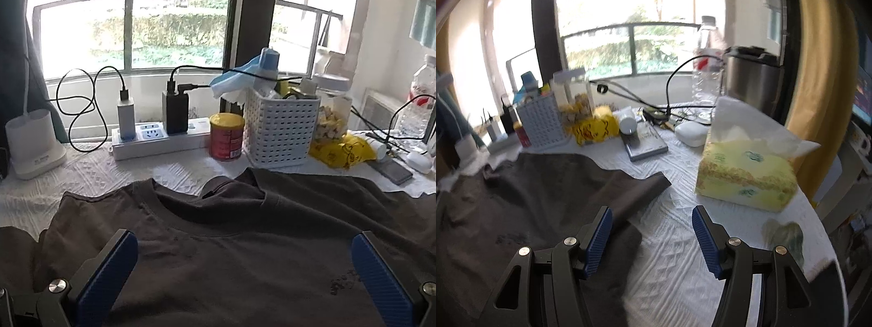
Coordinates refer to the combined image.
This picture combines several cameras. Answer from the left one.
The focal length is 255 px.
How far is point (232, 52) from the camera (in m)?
0.46
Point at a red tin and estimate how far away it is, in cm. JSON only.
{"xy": [226, 135], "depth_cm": 38.4}
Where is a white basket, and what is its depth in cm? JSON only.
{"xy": [280, 127], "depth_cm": 36.5}
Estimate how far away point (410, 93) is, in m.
0.47
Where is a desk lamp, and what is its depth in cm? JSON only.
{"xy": [33, 143], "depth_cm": 30.5}
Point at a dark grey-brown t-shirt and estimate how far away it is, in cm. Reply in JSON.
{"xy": [247, 280], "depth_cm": 22.3}
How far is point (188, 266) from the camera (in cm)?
22.8
